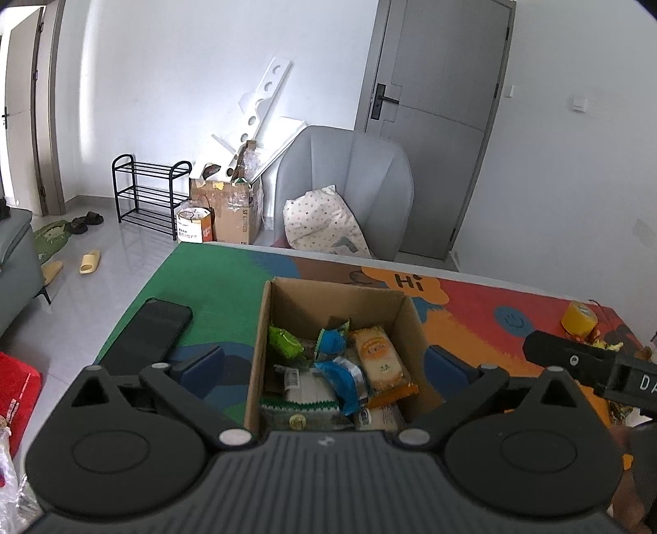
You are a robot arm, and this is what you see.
straight-line distance the yellow tape roll at 579,318 to the black phone at 152,332 ... 757 millimeters
distance from camera to the yellow tape roll at 579,318 ... 466 millimeters
Euclidean distance the open cardboard box at 328,300 to the blue packet at 343,380 ... 93 millimeters
est. distance pixel 163,321 to the green packet at 283,338 ... 176 millimeters
